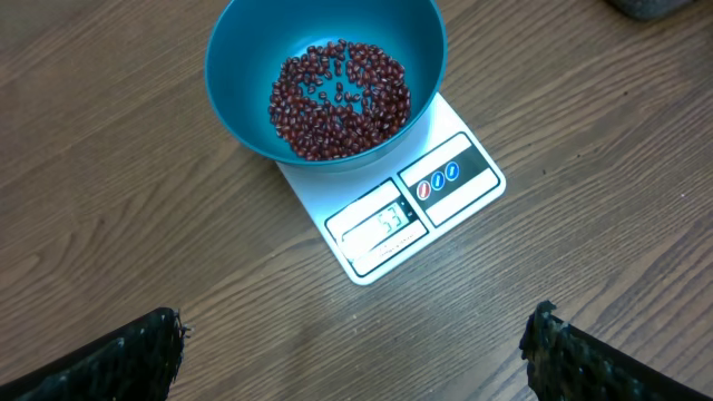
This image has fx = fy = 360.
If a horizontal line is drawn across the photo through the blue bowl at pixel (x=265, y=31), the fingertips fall below it.
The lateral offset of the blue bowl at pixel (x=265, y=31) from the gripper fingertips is 7 cm to the left.
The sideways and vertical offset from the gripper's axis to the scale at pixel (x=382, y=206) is 2 cm to the right and 6 cm down.
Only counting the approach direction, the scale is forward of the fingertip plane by 20 cm.
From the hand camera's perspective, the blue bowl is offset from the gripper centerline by 7 cm up.
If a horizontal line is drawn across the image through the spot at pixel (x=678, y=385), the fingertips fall above it.
